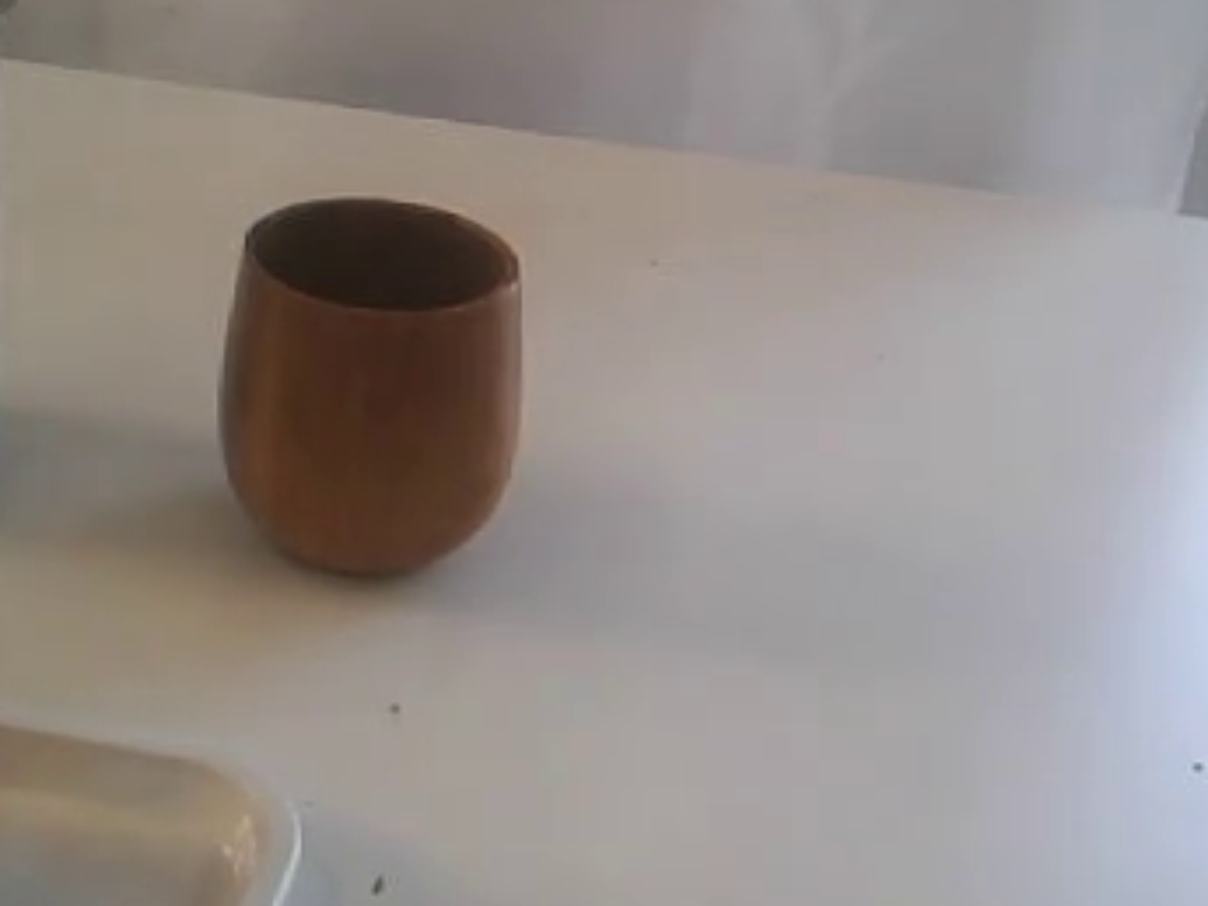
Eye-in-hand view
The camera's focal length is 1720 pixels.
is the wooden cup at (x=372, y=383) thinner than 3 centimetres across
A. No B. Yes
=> A
